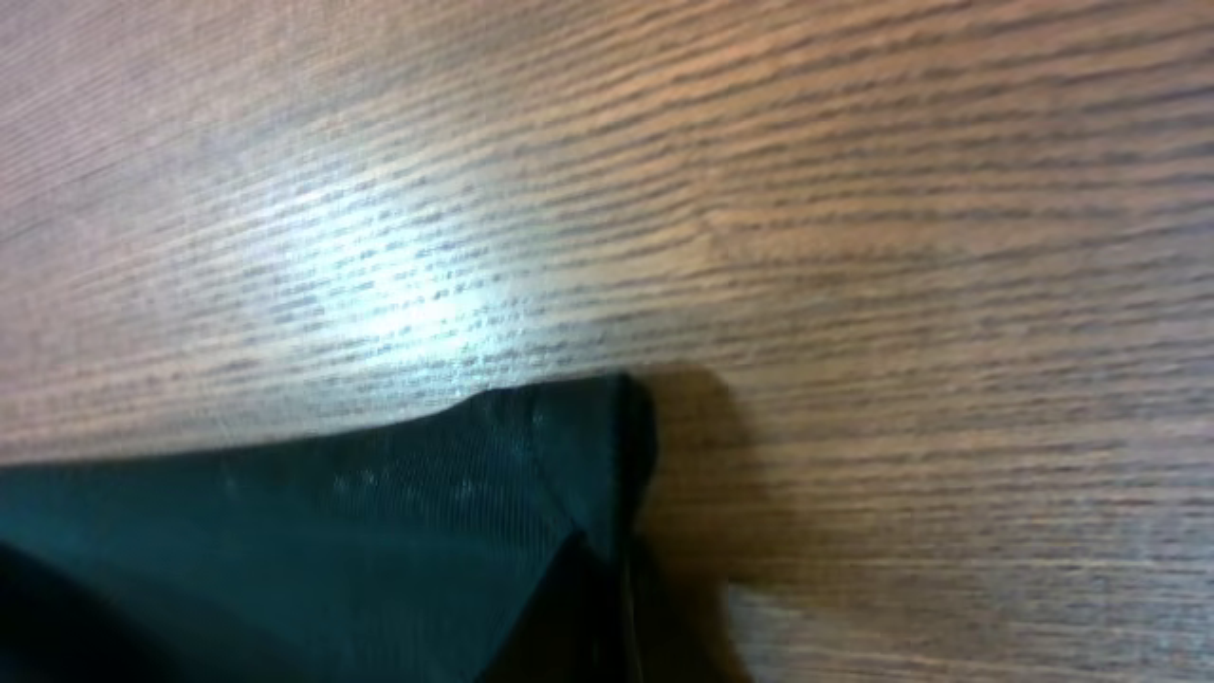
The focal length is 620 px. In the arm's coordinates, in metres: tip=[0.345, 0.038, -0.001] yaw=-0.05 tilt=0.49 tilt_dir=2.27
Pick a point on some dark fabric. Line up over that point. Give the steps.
Dark fabric: at (393, 553)
Where the gripper would land: (622, 538)
Error right in the picture ~ -0.048 m
Error up in the picture ~ -0.010 m
Picture right, in the arm's axes = (cos(yaw), sin(yaw)) = (cos(-0.05), sin(-0.05)) = (0.999, -0.050)
Picture up, in the arm's axes = (-sin(yaw), cos(yaw)) = (0.050, 0.999)
Move = error right * picture right + error up * picture up = -0.048 * (0.999, -0.050) + (-0.010) * (0.050, 0.999) = (-0.048, -0.008) m
Target = tip + move = (0.345, 0.038) + (-0.048, -0.008) = (0.297, 0.030) m
Length of the move = sqrt((-0.048)**2 + (-0.008)**2) = 0.049 m
Already lined up (within 0.02 m)? 0.049 >= 0.02, so no
